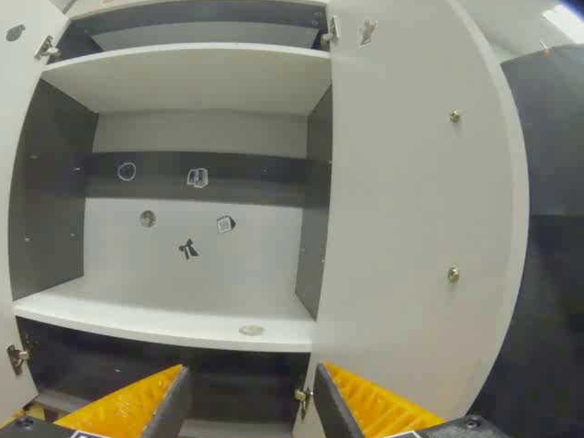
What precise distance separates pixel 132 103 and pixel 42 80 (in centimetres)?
23.1

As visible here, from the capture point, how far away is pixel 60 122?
0.419 metres

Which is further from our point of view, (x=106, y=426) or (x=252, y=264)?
(x=252, y=264)

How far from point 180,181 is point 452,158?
55.7cm

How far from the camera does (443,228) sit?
0.158 metres

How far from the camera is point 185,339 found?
0.324m

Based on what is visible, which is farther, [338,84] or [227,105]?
[227,105]

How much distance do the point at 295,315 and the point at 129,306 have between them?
0.272 m

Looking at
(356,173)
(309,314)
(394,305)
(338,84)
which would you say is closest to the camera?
(394,305)

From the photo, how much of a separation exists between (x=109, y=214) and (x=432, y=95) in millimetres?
647

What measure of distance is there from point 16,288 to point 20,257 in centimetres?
6.0

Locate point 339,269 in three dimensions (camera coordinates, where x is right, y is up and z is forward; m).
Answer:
(0.051, -0.059, 0.305)

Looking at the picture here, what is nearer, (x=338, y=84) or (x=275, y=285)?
(x=338, y=84)

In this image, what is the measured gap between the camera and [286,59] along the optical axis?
388 mm

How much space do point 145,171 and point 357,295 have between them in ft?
1.784

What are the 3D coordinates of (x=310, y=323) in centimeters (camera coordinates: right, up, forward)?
(3.2, -17.9, 42.1)

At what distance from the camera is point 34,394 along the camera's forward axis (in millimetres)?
256

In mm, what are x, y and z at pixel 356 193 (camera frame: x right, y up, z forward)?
(64, 29, 284)

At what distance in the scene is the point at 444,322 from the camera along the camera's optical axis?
0.139 metres

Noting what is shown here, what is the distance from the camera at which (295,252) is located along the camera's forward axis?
0.622 metres

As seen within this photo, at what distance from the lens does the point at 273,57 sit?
383 millimetres

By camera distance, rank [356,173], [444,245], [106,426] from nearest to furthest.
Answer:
[106,426]
[444,245]
[356,173]

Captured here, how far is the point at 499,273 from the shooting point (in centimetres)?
11.0
